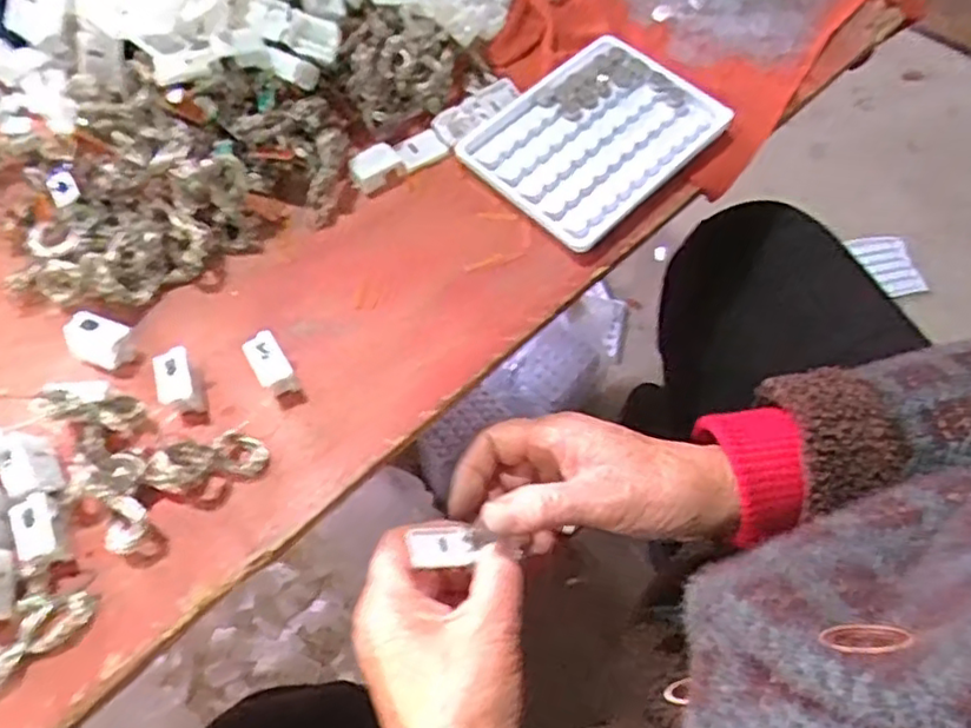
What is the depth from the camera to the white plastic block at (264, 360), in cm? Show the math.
Edges: (249, 339), (279, 389)
Actual size parallel to the image plane ≈ 2.7 cm
Size in the image = √((279 − 249)² + (389 − 339)²) = 58 px
Focal length ≈ 760 px
Distance from the camera = focal length × actual size / size in the image = 760 × 2.7 / 58 = 35.4 cm
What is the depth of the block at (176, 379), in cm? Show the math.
Edges: (173, 347), (187, 413)
Actual size parallel to the image plane ≈ 3.1 cm
Size in the image = √((187 − 173)² + (413 − 347)²) = 67 px
Distance from the camera = focal length × actual size / size in the image = 760 × 3.1 / 67 = 35.2 cm
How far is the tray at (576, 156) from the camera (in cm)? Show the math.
Edges: (517, 207), (671, 71)
Actual size parallel to the image plane ≈ 11.4 cm
Size in the image = √((671 − 517)² + (207 − 71)²) = 205 px
Distance from the camera = focal length × actual size / size in the image = 760 × 11.4 / 205 = 42.3 cm
